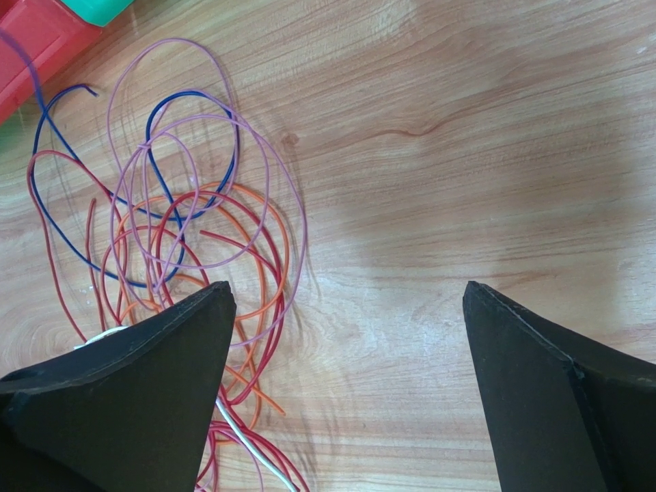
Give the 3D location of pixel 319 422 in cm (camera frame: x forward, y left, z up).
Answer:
(21.6, 0.4, -8.7)

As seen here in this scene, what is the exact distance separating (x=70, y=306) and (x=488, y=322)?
0.937 ft

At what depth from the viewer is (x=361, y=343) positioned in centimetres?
19.7

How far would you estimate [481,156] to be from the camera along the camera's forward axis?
15.9 centimetres

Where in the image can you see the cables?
(184, 225)

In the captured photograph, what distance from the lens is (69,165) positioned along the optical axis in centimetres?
27.9

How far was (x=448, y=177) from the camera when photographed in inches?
6.54

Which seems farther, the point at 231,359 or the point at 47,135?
the point at 47,135

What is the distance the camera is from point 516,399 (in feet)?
0.329

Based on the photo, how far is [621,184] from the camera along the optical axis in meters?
0.139

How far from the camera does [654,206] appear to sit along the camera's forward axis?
0.135m

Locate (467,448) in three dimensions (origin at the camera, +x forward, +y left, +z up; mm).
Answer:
(181, -59, -85)

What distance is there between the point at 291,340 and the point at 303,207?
66 millimetres

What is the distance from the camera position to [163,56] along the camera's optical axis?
227 mm

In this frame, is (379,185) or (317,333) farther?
(317,333)

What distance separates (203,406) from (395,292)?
9.2 centimetres

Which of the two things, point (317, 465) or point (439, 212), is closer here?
point (439, 212)
